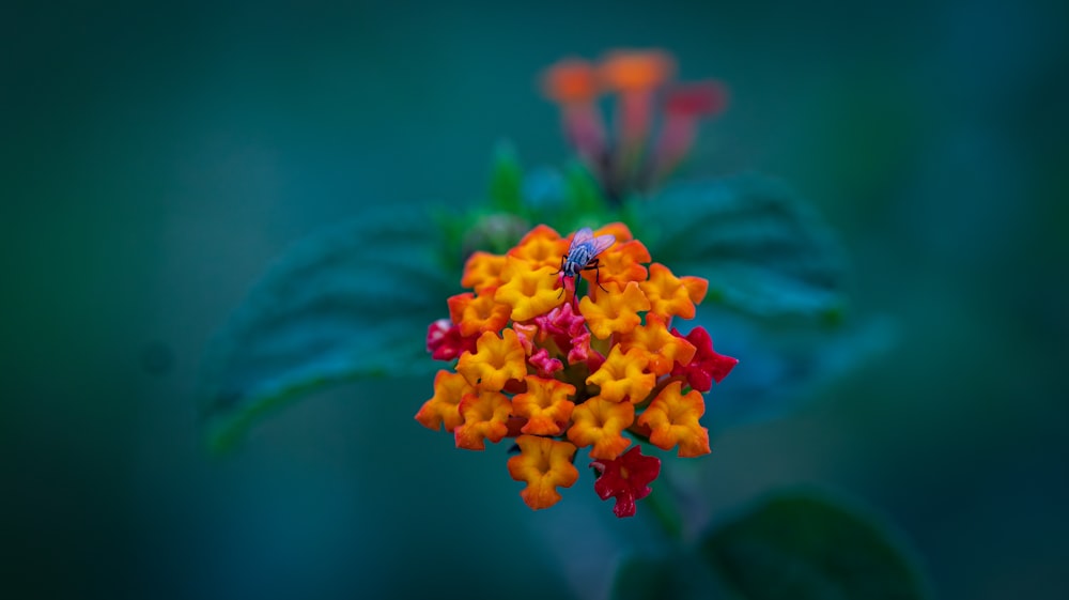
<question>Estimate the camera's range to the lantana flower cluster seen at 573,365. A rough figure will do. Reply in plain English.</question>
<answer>The lantana flower cluster seen at 573,365 has a depth from the camera of 14 centimetres.</answer>
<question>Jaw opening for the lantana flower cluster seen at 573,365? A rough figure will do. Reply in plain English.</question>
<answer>The lantana flower cluster seen at 573,365 has a width of 3 centimetres.</answer>
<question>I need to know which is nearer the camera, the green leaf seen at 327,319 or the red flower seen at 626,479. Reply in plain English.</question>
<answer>Looking at the green leaf seen at 327,319 and the red flower seen at 626,479, what sits nearer the lens is the red flower.</answer>
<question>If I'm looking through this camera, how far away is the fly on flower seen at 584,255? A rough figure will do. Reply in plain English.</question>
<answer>The fly on flower seen at 584,255 sits 14 centimetres from the camera.</answer>
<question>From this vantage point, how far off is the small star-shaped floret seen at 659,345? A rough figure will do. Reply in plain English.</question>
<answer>Seen from the camera, the small star-shaped floret seen at 659,345 lies at a depth of 13 centimetres.</answer>
